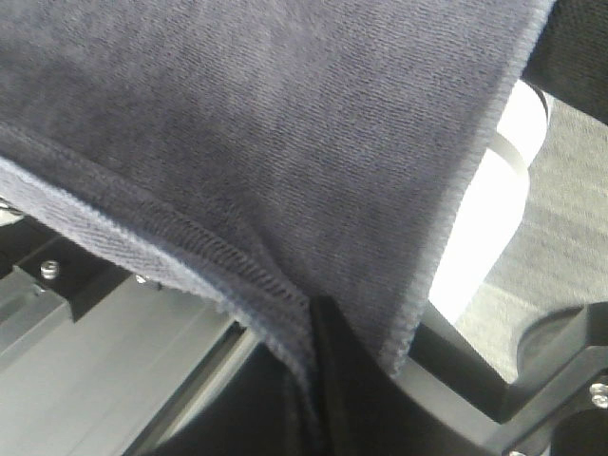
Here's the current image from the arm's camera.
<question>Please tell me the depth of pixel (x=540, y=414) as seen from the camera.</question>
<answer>222 mm.</answer>
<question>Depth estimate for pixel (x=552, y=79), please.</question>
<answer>176 mm.</answer>
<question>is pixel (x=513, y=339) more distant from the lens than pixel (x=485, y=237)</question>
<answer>Yes.</answer>
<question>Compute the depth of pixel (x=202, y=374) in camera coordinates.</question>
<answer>388 mm.</answer>
